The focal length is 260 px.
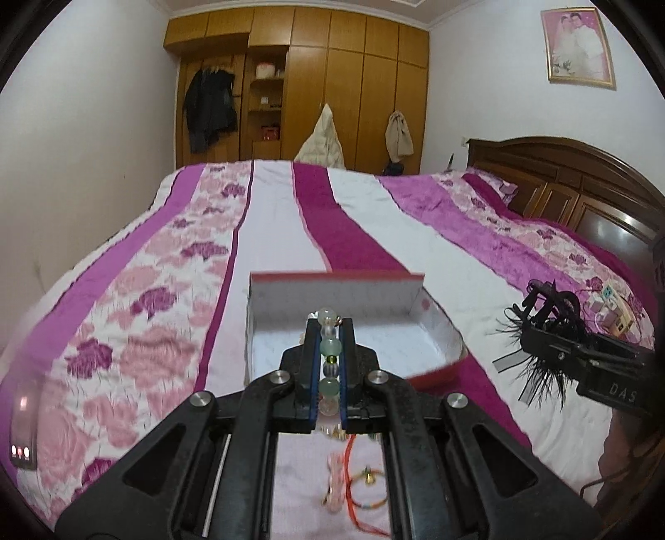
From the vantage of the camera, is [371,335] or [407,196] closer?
[371,335]

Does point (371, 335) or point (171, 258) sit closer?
point (371, 335)

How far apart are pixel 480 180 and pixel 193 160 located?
304.1cm

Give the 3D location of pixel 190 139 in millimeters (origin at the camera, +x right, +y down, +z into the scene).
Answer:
(-1632, -1487, 2459)

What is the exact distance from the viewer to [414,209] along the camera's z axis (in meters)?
1.11

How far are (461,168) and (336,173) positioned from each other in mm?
1451

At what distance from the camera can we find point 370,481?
0.575 feet

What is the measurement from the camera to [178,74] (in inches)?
81.55

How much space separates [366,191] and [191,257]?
0.90 m

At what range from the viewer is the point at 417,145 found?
8.473ft

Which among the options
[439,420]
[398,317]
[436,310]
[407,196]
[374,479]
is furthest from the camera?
[407,196]

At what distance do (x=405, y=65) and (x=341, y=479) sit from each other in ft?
10.61

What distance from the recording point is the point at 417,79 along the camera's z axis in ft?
7.27

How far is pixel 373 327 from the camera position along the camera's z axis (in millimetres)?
388

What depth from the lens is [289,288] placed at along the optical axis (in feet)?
1.16

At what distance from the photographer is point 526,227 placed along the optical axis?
3.126 ft

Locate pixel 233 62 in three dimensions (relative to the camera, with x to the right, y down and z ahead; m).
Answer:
(-1.125, -2.406, 2.179)

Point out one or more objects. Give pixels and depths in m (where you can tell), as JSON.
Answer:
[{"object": "orange cord bracelet", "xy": [370, 490]}, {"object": "bed", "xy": [283, 233], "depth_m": 0.707}, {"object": "open red box", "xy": [437, 370], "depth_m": 0.260}]
